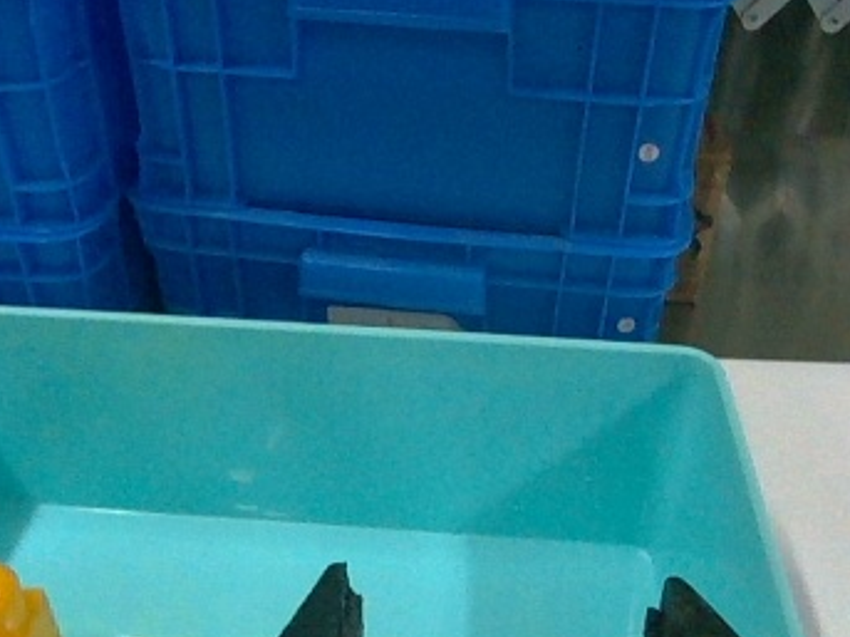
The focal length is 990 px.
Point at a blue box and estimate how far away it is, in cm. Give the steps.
Pixel: (338, 65)
Opposite edges: (139, 104), (725, 16)
Size in pixels = sqrt((725 - 139)^2 + (104 - 16)^2) = 593 px
Actual size ≈ 30.2 cm
Distance from the camera = focal length * actual size / size in pixels = 990 * 30.2 / 593 = 50.4 cm
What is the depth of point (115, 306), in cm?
59.0
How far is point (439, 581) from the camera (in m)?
0.406
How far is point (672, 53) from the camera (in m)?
0.478
